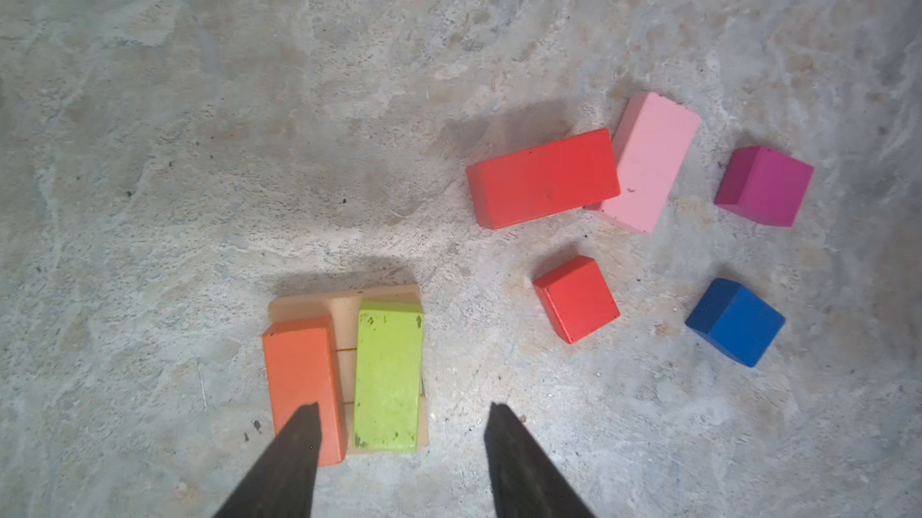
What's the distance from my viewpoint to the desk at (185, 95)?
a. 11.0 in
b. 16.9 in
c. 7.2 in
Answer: c. 7.2 in
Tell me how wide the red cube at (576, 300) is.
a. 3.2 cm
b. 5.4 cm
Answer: a. 3.2 cm
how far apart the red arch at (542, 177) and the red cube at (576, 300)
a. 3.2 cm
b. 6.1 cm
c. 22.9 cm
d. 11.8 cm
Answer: b. 6.1 cm
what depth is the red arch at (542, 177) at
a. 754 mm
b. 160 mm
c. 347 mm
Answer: b. 160 mm
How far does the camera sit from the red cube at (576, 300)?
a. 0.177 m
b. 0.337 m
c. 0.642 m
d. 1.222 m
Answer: a. 0.177 m
